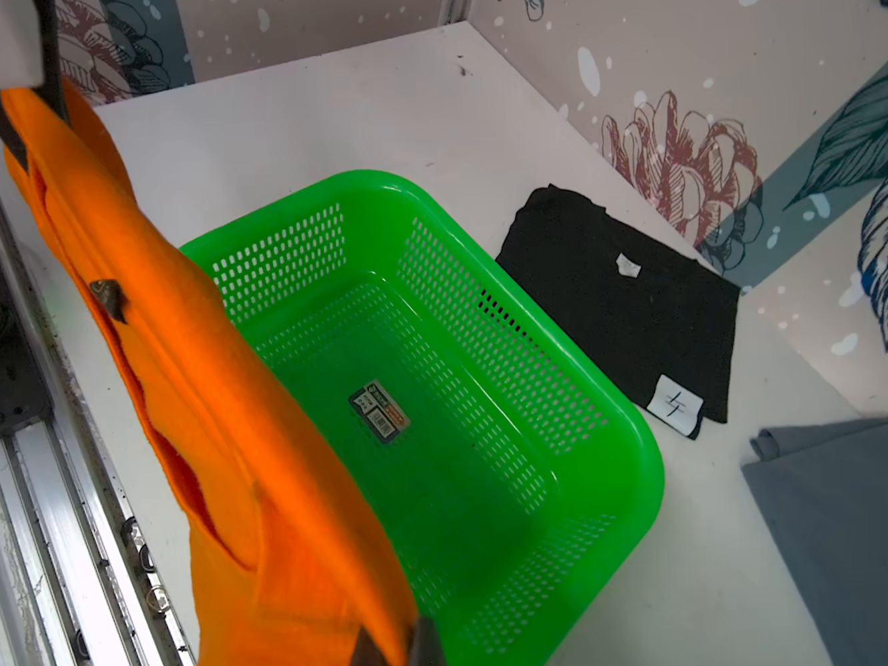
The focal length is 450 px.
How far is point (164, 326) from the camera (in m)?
0.09
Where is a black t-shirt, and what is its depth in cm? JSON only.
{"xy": [650, 322], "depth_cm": 53.3}
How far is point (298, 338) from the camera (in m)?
0.44
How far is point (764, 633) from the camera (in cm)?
40.8
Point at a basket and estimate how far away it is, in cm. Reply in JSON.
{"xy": [495, 448], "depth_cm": 42.9}
